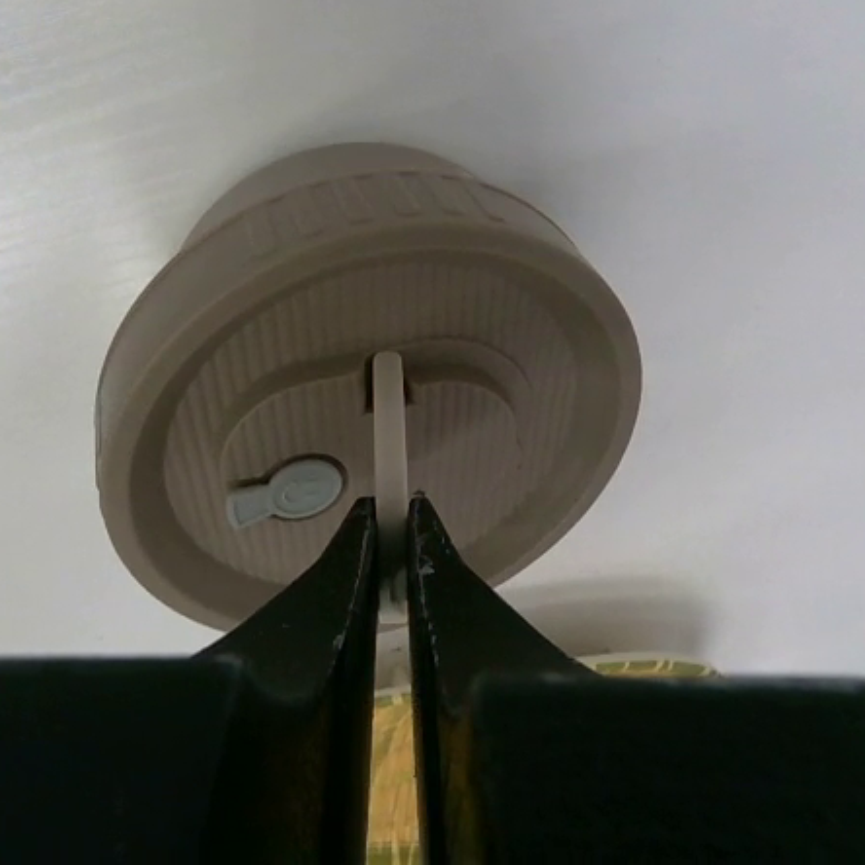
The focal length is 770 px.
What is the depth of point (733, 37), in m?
0.21
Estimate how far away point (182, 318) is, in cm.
12.3
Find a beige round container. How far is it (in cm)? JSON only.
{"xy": [347, 252], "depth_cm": 12.1}
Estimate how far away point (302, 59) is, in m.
0.19
